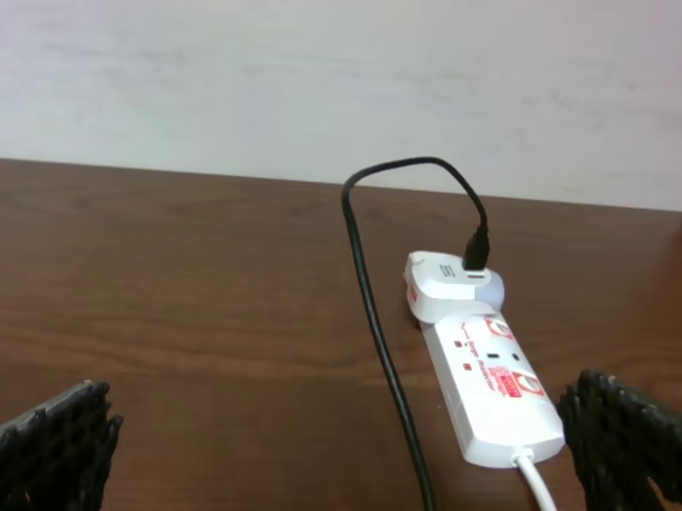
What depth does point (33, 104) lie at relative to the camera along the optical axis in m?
0.54

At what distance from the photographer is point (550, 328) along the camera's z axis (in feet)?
1.30

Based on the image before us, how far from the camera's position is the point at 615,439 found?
3.21 inches

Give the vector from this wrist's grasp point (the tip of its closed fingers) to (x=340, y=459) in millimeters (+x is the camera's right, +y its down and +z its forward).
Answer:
(3, 83, 171)

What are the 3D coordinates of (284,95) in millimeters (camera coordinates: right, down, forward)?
(-68, -191, 547)

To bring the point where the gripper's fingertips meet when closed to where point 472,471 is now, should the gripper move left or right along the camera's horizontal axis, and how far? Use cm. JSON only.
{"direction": "right", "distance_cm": 7.9}

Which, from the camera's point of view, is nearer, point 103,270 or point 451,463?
point 451,463

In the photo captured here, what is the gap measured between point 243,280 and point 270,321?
0.06 m

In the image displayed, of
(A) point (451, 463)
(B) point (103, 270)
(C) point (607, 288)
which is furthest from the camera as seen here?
(C) point (607, 288)

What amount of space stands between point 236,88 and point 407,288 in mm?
328

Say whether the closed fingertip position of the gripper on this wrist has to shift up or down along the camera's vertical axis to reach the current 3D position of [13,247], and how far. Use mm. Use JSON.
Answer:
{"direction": "up", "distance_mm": 42}

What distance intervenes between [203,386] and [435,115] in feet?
1.40

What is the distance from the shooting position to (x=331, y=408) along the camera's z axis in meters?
0.29

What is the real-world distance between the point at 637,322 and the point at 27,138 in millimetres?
698

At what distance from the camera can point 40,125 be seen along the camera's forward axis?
0.55 metres

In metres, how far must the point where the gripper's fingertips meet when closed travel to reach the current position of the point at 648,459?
0.06

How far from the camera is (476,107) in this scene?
22.26 inches

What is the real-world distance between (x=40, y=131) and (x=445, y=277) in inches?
20.45

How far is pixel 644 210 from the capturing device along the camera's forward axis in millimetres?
639

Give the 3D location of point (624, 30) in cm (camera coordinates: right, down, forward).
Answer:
(32.1, -25.6, 52.8)

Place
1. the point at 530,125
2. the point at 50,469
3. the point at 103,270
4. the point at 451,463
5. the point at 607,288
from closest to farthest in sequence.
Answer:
the point at 50,469 < the point at 451,463 < the point at 103,270 < the point at 607,288 < the point at 530,125

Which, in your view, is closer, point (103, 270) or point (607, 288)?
point (103, 270)

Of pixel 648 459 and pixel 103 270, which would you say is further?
pixel 103 270

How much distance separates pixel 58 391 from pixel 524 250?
1.471 ft

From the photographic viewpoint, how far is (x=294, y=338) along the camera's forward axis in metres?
0.35

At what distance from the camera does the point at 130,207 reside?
0.49m

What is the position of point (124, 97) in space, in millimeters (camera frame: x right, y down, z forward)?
(-259, -189, 537)
